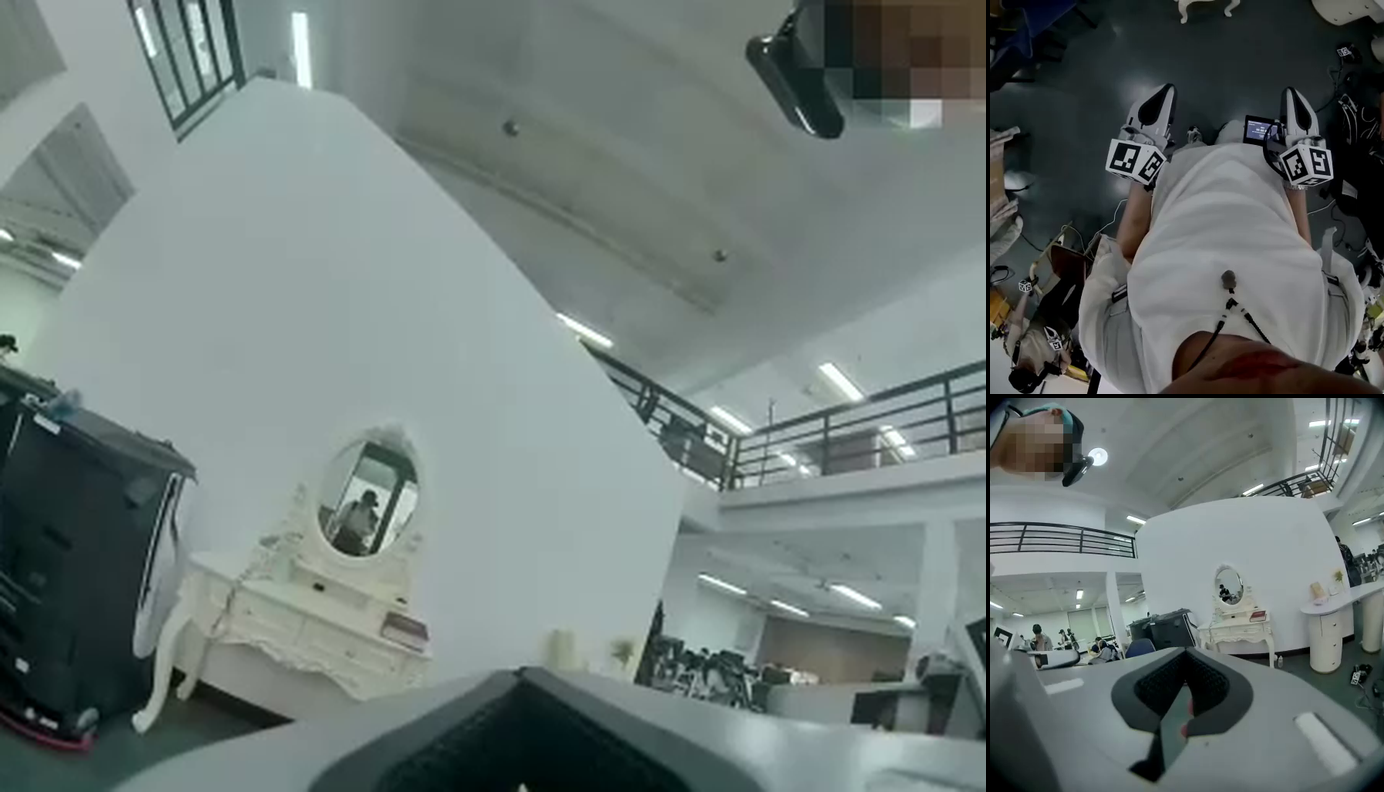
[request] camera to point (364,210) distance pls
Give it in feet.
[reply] 7.3 feet
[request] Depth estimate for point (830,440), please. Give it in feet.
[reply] 10.5 feet
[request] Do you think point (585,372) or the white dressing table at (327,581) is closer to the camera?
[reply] The white dressing table at (327,581)
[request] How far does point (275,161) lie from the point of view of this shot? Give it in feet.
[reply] 7.3 feet
